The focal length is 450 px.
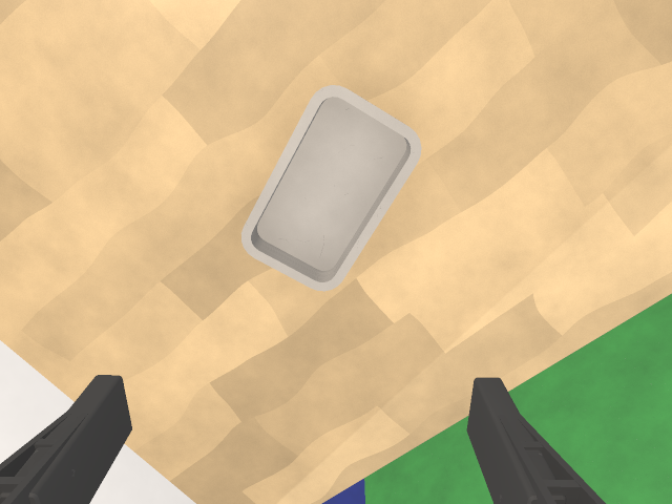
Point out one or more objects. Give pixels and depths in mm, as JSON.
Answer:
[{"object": "tray", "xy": [330, 188], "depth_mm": 372}]

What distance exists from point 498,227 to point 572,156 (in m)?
0.079

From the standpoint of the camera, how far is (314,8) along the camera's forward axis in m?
0.330

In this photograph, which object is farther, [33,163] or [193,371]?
[193,371]

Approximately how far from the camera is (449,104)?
1.149 ft

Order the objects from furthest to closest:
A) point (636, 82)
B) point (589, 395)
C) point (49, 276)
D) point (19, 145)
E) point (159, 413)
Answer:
point (589, 395), point (159, 413), point (49, 276), point (19, 145), point (636, 82)

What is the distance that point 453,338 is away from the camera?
1.379 ft

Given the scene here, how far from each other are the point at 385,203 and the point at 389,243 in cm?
5.2

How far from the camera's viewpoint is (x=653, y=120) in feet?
1.148

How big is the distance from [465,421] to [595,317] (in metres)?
0.455

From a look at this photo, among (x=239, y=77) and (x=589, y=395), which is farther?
(x=589, y=395)

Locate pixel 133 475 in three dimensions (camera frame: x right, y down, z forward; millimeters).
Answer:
(-293, 324, 652)

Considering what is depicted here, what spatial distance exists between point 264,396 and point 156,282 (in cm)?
15.3

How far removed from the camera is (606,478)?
0.562 m

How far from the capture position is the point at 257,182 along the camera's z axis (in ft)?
1.232

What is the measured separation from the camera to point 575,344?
41.9 cm

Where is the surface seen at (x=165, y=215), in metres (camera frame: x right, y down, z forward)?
(-0.147, -0.031, 0.388)

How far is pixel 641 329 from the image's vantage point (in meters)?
0.698
